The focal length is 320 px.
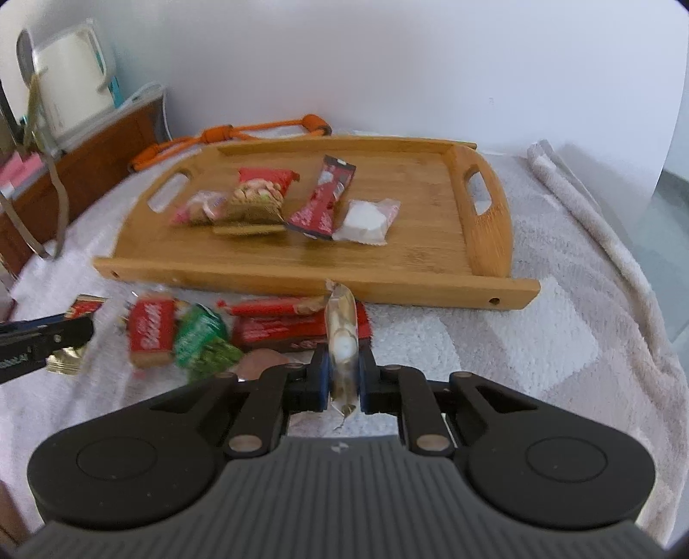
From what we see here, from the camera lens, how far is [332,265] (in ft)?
0.80

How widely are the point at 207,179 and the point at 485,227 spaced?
324mm

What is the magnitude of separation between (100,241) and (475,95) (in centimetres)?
57.3

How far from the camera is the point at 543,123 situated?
39.0 centimetres

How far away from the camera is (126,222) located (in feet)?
0.91

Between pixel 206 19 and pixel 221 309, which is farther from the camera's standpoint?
pixel 206 19

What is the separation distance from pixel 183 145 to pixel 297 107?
0.23 m

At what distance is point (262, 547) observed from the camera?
3.2 centimetres

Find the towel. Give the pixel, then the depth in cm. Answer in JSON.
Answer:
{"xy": [538, 344], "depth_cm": 19.0}

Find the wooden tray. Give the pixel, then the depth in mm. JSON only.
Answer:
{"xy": [431, 284], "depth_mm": 198}

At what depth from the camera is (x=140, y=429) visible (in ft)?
0.18

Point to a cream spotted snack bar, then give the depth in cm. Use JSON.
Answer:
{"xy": [342, 344], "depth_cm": 13.4}

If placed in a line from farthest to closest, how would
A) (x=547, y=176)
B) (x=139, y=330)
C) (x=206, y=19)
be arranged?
(x=206, y=19), (x=547, y=176), (x=139, y=330)

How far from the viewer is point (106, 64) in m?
0.40

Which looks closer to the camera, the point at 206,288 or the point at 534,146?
the point at 206,288

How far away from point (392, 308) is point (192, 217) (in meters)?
0.21

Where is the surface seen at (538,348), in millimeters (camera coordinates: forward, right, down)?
(187, 135, 50)

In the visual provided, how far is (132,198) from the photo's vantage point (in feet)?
1.35

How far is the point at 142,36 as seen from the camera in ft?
1.66

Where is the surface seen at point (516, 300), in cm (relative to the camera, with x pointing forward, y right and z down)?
(19.5, 11.9, 1.7)
